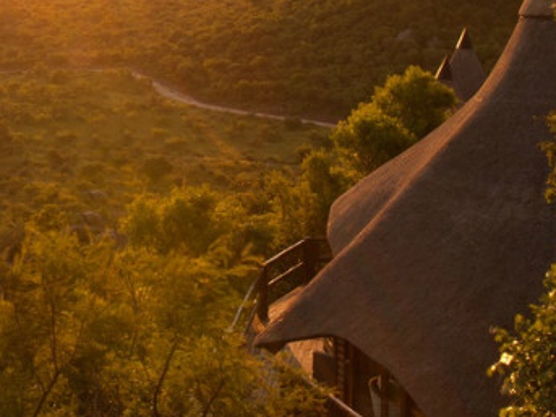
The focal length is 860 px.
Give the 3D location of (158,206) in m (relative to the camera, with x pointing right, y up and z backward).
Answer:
(-2.77, 0.04, -19.78)

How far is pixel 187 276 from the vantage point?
974 centimetres

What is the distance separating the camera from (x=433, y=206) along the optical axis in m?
13.2

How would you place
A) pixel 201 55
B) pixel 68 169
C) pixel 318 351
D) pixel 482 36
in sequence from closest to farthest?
pixel 318 351 < pixel 68 169 < pixel 482 36 < pixel 201 55

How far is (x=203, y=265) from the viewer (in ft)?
32.1

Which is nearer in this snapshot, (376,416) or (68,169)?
(376,416)

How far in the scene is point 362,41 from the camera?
183 ft

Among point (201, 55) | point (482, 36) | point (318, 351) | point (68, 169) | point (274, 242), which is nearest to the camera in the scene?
point (318, 351)

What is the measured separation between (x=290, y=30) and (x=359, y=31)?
20.3 ft

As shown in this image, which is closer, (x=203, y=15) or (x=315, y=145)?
(x=315, y=145)

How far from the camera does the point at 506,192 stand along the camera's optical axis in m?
12.7

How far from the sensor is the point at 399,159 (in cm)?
1616

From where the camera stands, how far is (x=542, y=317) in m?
5.95

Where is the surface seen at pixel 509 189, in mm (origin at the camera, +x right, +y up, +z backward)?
(3357, 299, -12724)

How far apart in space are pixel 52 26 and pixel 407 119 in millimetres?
54144

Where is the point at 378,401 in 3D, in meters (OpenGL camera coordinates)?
(1.53, -2.94, -13.67)

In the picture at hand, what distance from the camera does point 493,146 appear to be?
1333 centimetres

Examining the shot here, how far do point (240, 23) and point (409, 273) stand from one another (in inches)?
2134

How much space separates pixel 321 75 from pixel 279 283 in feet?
120

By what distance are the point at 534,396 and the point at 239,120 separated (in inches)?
1689

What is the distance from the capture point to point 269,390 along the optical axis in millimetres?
11676

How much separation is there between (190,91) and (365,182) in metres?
41.0

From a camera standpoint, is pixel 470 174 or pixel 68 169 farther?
pixel 68 169
